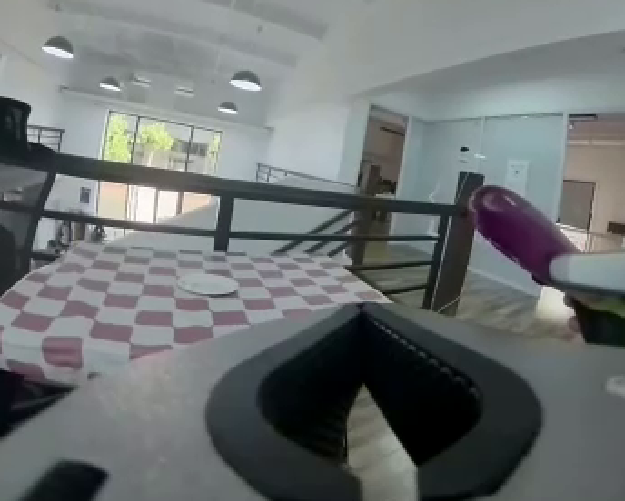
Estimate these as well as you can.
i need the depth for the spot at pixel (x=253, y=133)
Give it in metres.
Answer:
6.064 metres
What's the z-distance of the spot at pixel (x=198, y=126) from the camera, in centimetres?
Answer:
582.1 centimetres
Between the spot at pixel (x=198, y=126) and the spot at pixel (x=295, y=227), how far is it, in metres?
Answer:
4.636 metres
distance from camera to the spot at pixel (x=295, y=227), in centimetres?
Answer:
288.2 centimetres
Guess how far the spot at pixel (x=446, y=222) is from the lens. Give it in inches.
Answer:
69.9 inches
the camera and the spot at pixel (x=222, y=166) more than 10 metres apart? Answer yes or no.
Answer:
no
